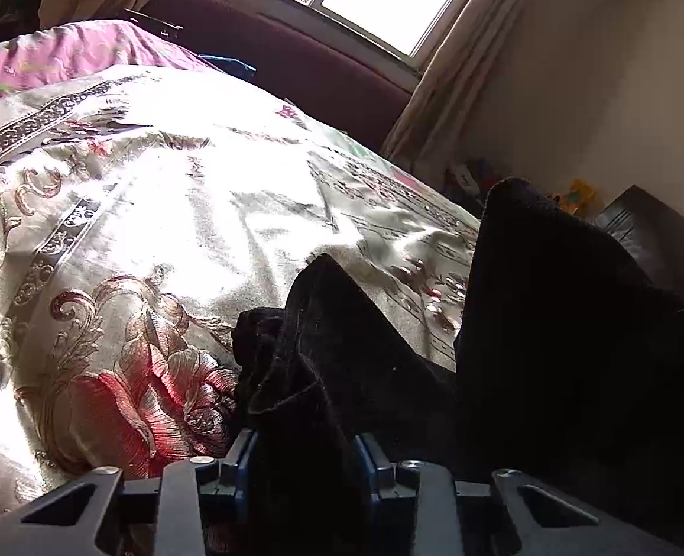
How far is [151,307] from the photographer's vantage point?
0.651 feet

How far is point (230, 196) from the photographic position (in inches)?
14.01

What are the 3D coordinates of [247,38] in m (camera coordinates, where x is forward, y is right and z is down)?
(1.776, -0.399, -1.103)

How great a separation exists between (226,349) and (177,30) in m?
1.802

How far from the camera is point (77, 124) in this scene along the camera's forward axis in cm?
33.2

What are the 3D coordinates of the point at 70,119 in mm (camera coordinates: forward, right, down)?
(335, -242, -156)

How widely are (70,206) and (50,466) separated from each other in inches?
6.34

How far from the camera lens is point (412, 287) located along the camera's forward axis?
1.546 ft

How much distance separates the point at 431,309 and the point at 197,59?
106.2cm

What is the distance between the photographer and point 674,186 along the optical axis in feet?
5.043

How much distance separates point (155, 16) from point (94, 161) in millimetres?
1838

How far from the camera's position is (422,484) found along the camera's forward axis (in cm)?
8.6

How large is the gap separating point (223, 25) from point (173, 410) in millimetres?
2021

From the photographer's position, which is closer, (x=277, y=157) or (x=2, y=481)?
(x=2, y=481)

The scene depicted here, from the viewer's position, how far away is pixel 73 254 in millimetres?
196

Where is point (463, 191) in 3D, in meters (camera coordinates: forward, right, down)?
(2.096, 0.594, -0.429)

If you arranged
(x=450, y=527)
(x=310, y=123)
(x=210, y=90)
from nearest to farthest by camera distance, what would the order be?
(x=450, y=527)
(x=210, y=90)
(x=310, y=123)

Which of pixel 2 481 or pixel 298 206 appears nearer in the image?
pixel 2 481

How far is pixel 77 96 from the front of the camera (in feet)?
1.267

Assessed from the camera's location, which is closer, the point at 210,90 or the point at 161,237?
the point at 161,237

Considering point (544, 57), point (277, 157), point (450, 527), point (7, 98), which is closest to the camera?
point (450, 527)

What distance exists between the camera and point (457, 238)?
2.719 ft

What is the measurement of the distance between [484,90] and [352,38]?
2.356 ft
